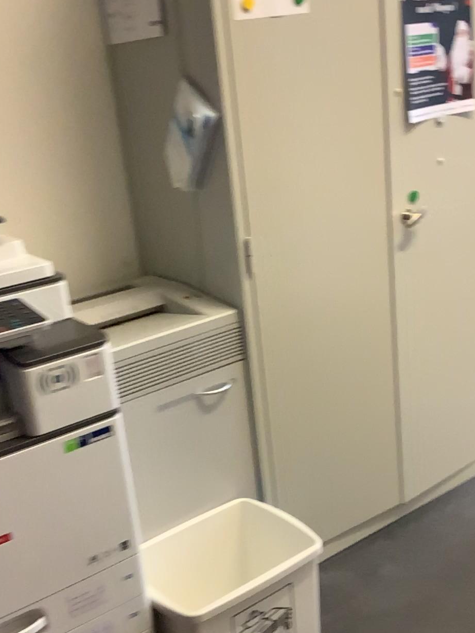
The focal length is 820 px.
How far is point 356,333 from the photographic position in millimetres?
2288

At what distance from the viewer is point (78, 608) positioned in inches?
65.7

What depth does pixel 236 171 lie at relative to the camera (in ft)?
6.46

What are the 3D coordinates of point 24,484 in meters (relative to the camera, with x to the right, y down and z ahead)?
(-0.40, 0.32, 1.54)

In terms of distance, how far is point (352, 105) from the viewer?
2111 mm

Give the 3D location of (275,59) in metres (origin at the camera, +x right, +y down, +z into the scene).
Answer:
(0.09, -0.61, 1.96)

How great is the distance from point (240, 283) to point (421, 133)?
71 centimetres

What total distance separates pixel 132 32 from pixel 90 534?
1201mm

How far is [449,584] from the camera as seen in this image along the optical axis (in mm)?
2206

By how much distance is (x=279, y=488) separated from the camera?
88.3 inches

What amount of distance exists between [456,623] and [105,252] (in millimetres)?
1361

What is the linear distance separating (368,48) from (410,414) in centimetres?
108

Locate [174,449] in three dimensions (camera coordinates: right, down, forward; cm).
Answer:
(-15, 33, 202)

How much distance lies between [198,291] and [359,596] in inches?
36.9

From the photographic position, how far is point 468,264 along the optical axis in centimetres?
254

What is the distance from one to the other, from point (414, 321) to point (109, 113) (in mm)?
1054

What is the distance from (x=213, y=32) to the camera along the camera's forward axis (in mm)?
1874

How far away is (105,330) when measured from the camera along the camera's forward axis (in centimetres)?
192
